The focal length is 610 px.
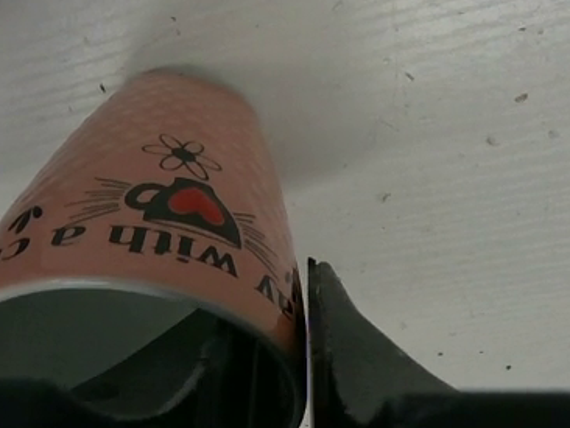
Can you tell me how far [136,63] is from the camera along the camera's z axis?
0.558 feet

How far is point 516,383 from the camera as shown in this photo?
233mm

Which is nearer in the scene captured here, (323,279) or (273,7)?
(323,279)

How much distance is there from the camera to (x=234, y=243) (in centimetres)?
10.8

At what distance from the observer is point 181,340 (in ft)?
0.31

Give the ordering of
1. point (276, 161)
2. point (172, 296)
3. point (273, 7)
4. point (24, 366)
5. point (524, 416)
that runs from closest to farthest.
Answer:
point (524, 416) < point (172, 296) < point (24, 366) < point (273, 7) < point (276, 161)

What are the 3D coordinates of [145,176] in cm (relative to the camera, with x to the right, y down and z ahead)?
(-2.5, -0.7, 11.2)

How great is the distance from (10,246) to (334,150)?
0.340 feet

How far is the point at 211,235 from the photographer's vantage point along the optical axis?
105 millimetres

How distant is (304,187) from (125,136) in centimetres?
7.5

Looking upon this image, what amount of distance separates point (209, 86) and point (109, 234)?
0.257 ft

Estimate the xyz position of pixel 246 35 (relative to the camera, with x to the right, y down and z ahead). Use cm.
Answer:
(-1.0, -4.8, 16.4)

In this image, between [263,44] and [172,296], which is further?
[263,44]

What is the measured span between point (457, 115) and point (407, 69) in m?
0.02

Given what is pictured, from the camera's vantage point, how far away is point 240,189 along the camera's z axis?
0.12m

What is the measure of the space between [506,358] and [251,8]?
0.16m

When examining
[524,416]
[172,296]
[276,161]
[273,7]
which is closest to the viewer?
[524,416]

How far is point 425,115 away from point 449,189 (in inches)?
1.04

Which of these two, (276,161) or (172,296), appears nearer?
(172,296)

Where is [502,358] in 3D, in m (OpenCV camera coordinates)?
(0.082, 0.055, 0.226)

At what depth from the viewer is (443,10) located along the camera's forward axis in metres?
0.16

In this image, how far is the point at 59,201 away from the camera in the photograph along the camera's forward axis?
0.11m

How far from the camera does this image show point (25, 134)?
184mm
